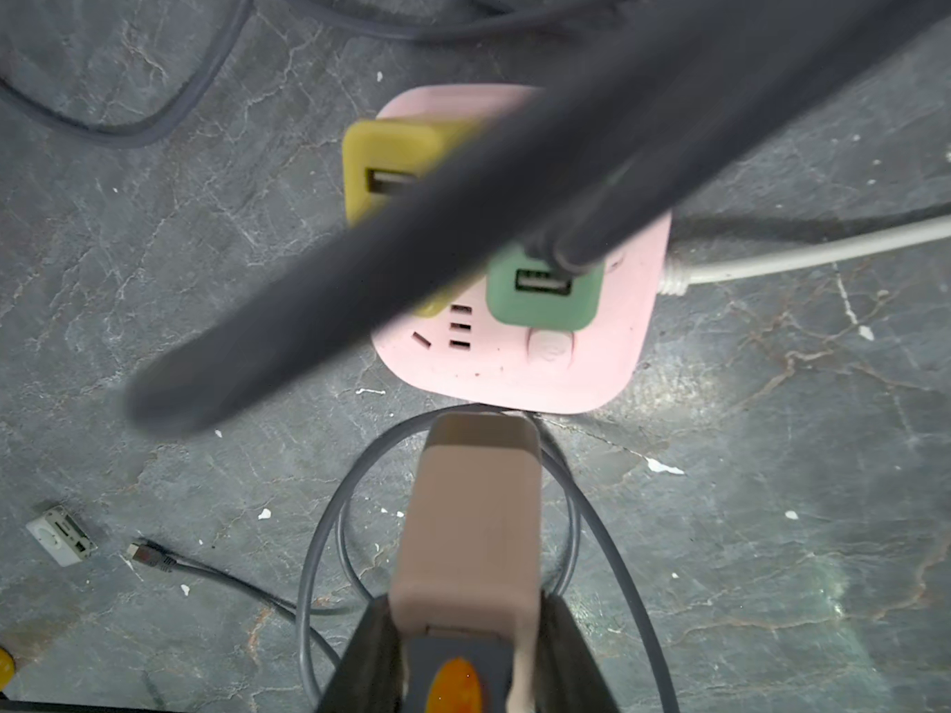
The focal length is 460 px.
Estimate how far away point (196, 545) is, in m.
0.305
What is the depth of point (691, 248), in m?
0.163
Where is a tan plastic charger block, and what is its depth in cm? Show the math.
Position in the image: (468, 557)
Edge pixels: (397, 560), (538, 570)
Span in the image = sqrt((538 - 397)**2 + (570 - 560)**2) = 141 px
True span ~ 2.5 cm
Depth = focal length * true span / span in the image = 460 * 2.5 / 141 = 8.2 cm
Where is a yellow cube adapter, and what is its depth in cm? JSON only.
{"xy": [394, 151], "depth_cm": 9.9}
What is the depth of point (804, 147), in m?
0.144
